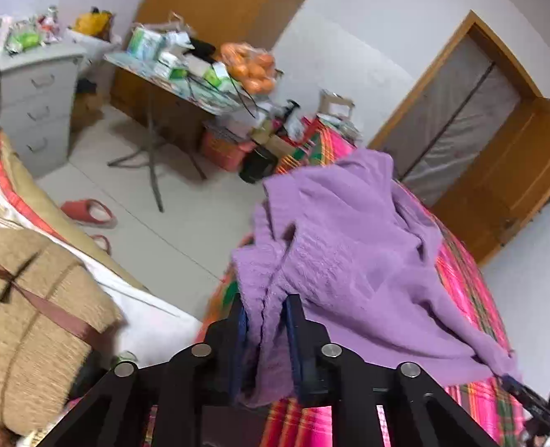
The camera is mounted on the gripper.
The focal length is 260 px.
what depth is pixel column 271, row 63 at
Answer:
About 1002 mm.
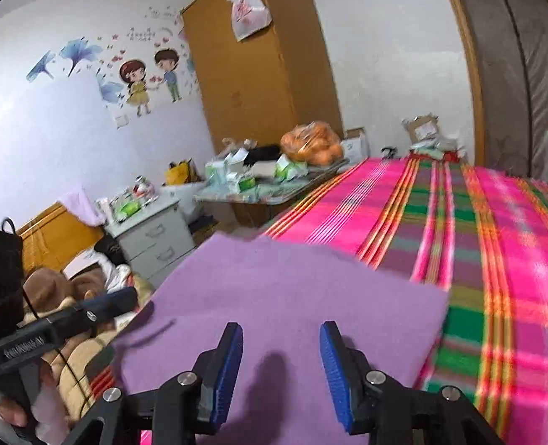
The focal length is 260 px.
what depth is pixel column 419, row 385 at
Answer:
About 120 mm.
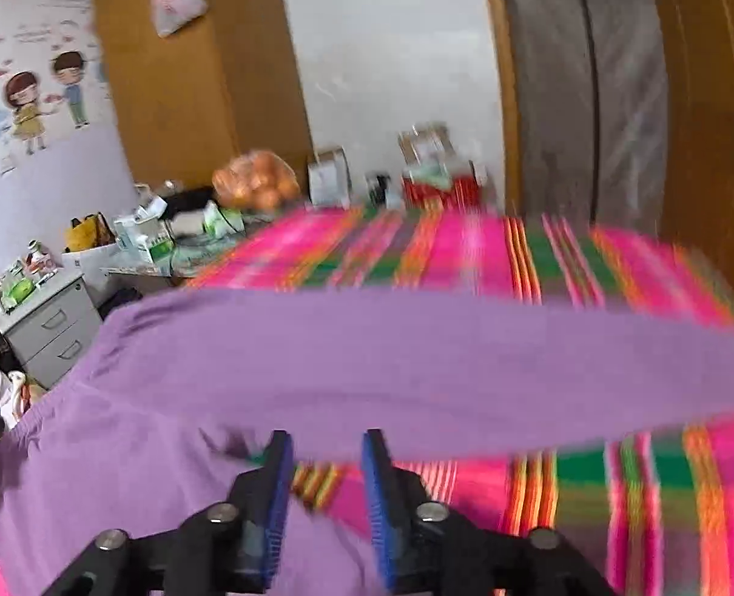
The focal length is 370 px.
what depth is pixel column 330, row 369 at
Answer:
About 277 mm.
